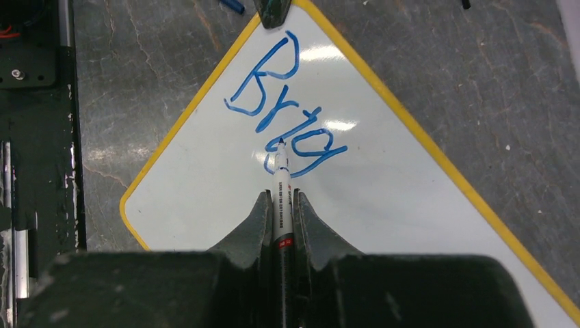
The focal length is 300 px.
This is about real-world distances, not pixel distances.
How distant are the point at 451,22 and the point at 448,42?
3.3 centimetres

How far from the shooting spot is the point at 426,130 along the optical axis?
15.78 inches

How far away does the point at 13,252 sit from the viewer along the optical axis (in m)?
0.308

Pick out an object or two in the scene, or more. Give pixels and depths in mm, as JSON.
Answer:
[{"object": "white marker", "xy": [280, 198], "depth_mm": 124}]

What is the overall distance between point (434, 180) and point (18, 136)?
0.414 meters

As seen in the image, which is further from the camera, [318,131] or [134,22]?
[134,22]

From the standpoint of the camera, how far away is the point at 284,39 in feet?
0.610

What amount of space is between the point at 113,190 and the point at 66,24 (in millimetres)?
210

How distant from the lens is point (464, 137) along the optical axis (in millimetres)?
407

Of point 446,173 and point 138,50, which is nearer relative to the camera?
point 446,173

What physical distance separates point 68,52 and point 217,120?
0.854ft

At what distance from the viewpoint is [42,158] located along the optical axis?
0.325 m

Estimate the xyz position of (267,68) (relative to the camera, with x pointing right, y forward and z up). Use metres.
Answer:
(-0.014, 0.197, 0.064)

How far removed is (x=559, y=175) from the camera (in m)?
0.421

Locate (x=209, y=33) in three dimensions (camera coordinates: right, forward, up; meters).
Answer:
(-0.100, 0.375, 0.167)

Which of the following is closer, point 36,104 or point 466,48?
point 36,104

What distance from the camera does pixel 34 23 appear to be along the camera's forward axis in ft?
1.090

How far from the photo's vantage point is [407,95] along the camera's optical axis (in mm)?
404
